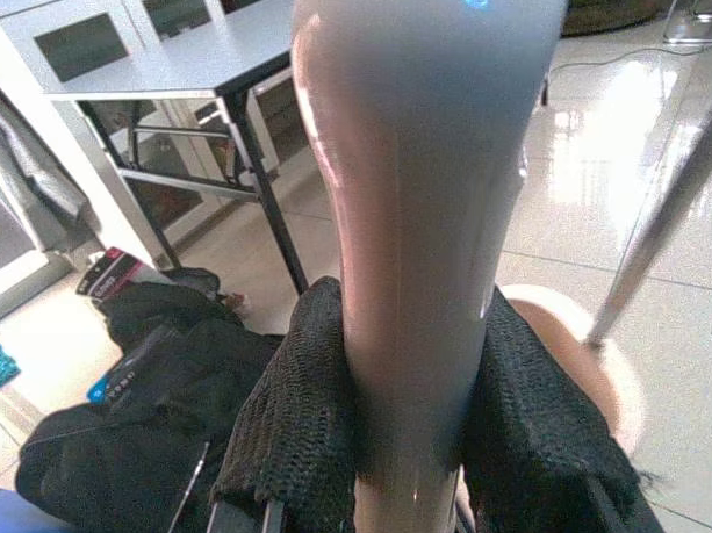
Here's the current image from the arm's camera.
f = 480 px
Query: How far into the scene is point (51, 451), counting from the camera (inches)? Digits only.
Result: 24.7
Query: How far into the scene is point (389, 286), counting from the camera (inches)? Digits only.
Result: 2.2
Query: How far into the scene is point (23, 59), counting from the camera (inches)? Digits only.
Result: 45.8
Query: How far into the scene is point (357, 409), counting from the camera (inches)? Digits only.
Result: 2.7
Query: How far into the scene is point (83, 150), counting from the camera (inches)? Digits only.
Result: 51.0
